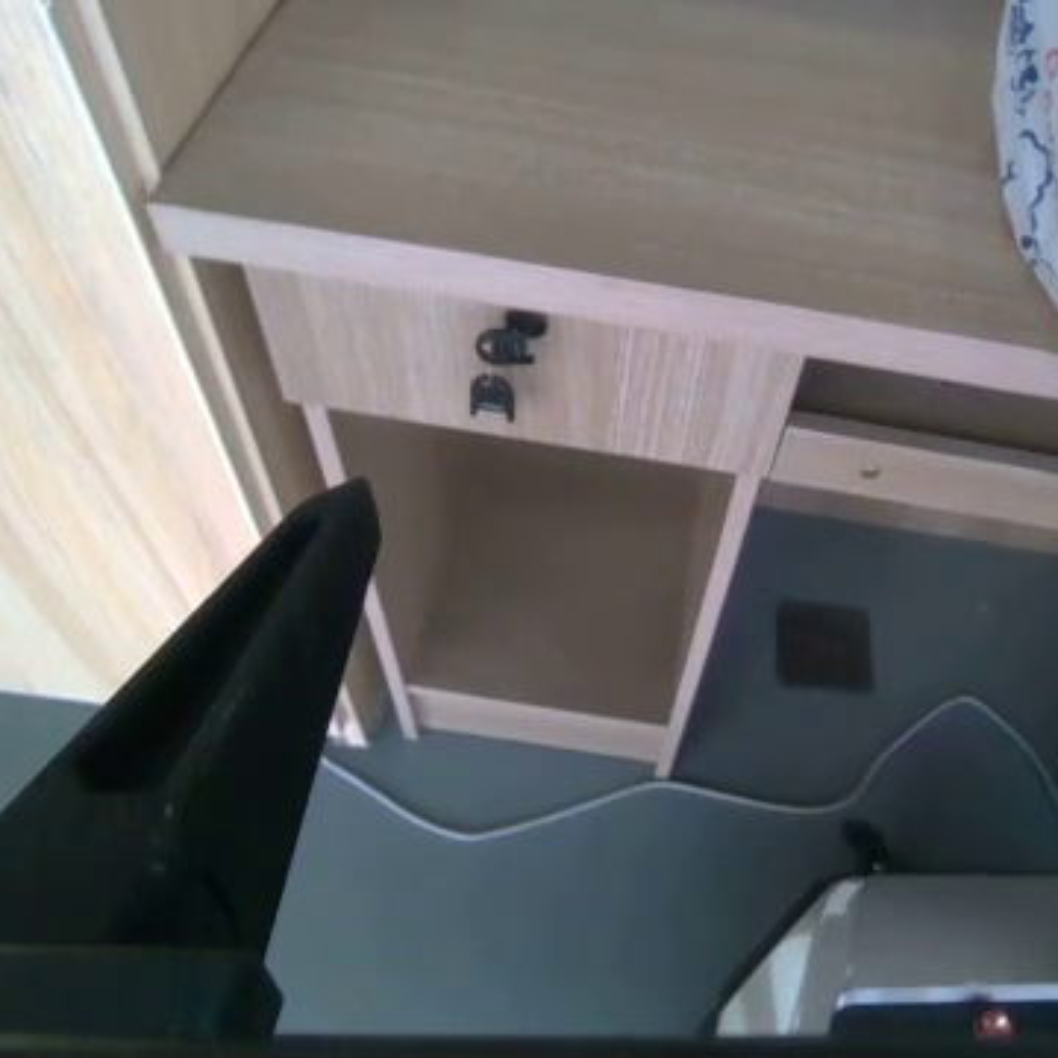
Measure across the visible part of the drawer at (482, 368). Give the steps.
Physical span ~ 28.6 cm
Edge pixels: (265, 333), (784, 418)
Span in the image = sqrt((784 - 265)**2 + (418 - 333)**2) = 526 px
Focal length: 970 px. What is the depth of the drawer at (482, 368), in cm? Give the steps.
Distance = focal length * physical span / span in the image = 970 * 28.6 / 526 = 52.7 cm
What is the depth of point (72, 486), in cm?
64.2
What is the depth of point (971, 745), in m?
1.085
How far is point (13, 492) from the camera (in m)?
0.657
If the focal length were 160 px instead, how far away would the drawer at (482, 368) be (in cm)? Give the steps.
Distance = focal length * physical span / span in the image = 160 * 28.6 / 526 = 8.7 cm
